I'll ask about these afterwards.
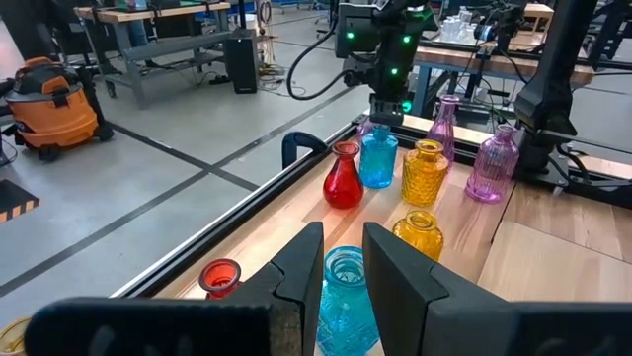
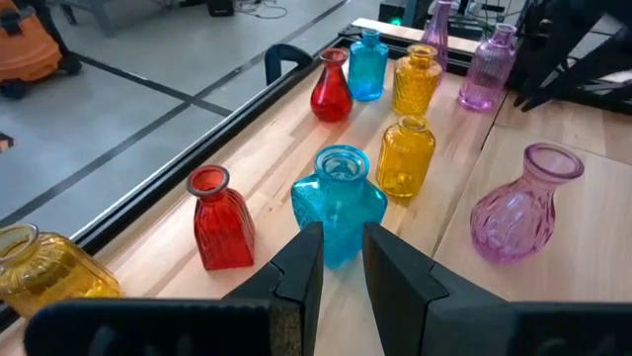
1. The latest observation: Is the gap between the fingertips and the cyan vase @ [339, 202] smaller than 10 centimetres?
No
